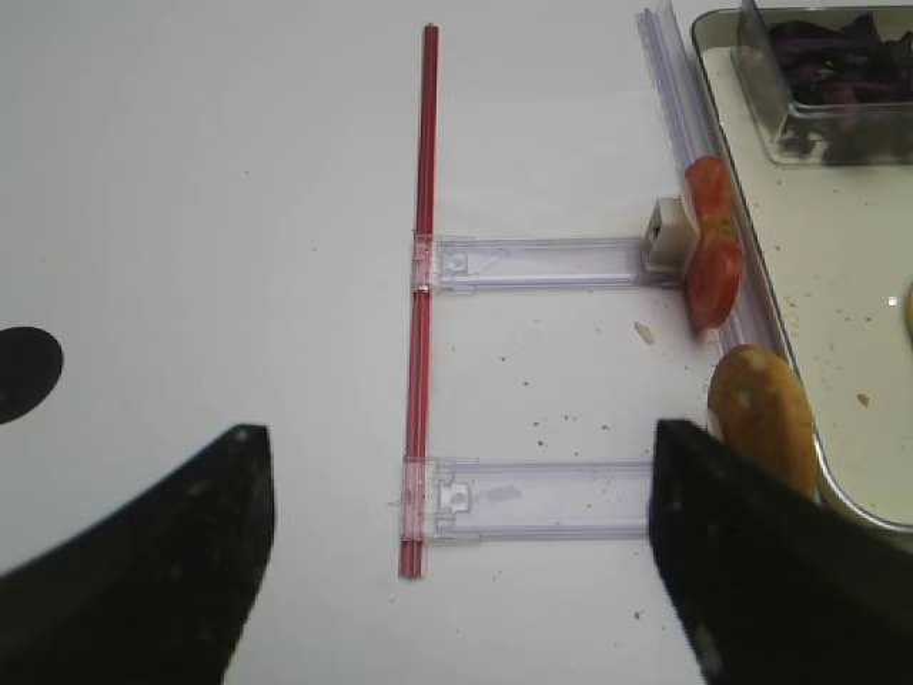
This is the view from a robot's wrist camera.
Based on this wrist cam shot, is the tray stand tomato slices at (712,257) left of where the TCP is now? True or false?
false
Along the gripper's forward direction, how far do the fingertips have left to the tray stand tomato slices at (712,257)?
Close to 23.1 centimetres.
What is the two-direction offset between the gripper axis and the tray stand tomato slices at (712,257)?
The gripper should go 12.8 centimetres right and 3.3 centimetres down.
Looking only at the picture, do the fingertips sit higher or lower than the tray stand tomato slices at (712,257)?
In the picture, the fingertips appear lower than the tray stand tomato slices at (712,257).
